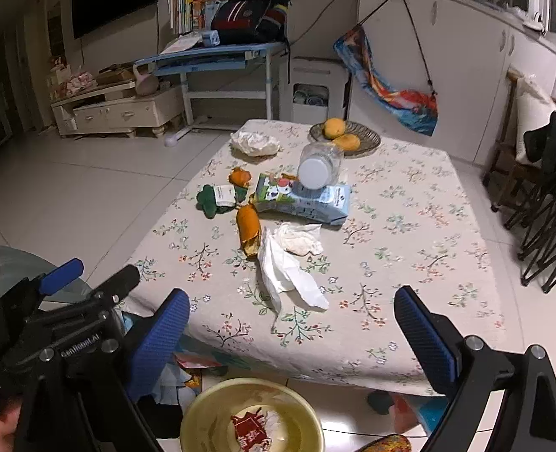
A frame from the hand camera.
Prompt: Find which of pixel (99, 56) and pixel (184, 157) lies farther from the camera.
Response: pixel (99, 56)

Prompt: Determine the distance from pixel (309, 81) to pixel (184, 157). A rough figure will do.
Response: 79 cm

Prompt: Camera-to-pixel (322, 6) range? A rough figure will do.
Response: 103 cm

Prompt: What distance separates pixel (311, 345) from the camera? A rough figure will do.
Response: 23 cm

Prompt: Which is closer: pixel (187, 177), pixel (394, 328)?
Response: pixel (394, 328)

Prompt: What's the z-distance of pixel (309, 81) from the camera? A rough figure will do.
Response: 118 cm

